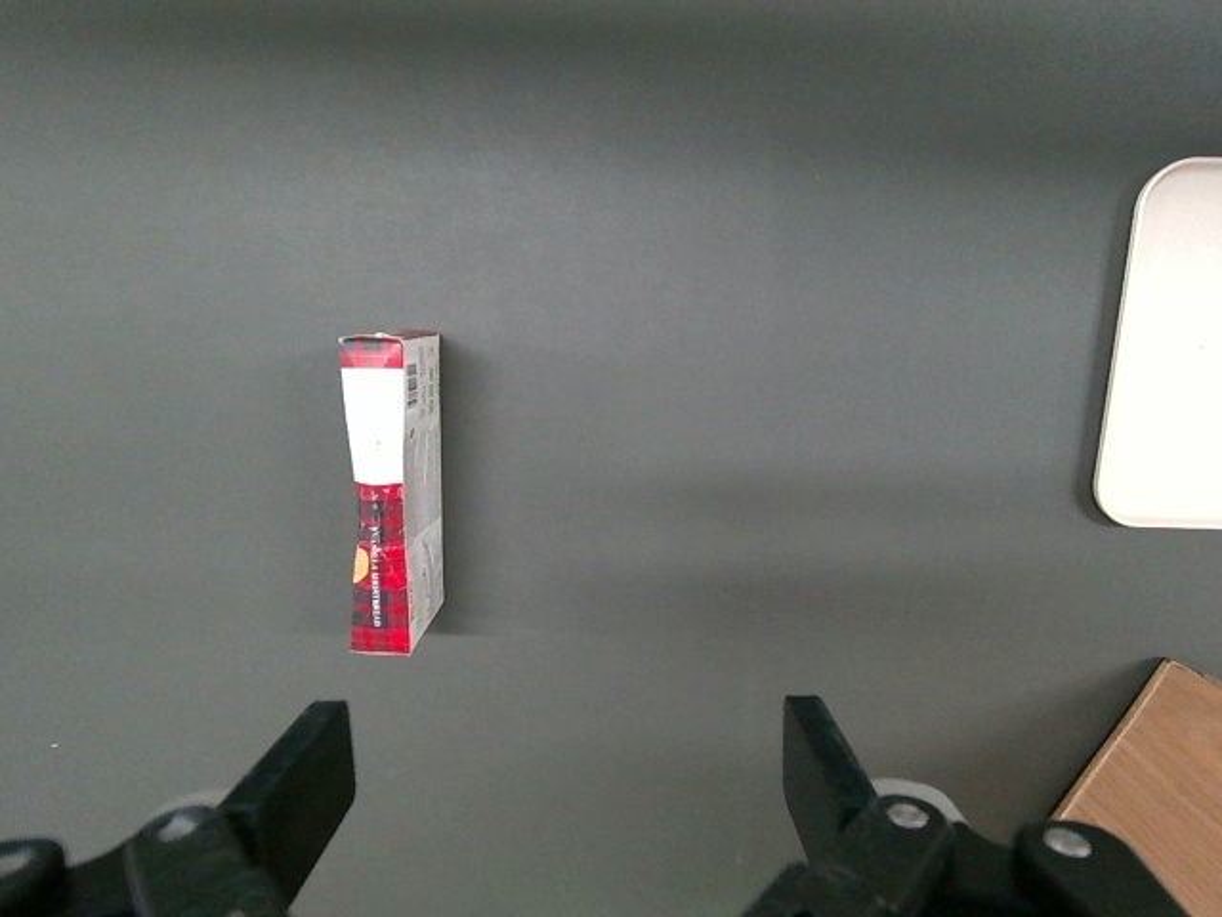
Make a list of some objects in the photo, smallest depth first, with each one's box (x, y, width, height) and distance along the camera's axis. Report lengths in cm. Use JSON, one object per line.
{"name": "red and white box", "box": [340, 331, 103, 324], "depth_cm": 43.4}
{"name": "brown wooden block", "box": [1054, 661, 168, 256], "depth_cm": 54.6}
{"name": "white rectangular tray", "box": [1094, 159, 128, 370], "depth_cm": 54.8}

